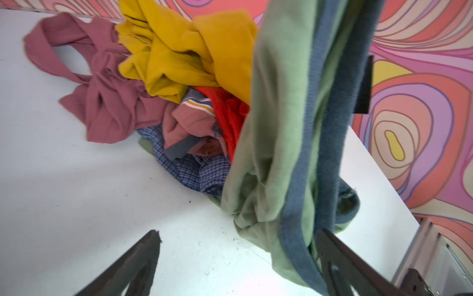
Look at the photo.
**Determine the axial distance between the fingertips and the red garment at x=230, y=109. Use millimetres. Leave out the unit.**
153

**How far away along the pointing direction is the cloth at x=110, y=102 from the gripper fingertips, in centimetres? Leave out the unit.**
16.8

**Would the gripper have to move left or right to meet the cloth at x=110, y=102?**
left

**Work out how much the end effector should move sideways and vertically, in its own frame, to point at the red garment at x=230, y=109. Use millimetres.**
left by 7, up by 30

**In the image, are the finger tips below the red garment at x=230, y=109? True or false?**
True

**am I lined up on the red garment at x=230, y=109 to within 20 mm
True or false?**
False

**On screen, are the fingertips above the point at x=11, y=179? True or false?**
False

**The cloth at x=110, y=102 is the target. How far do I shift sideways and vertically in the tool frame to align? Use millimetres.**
left by 171, up by 36

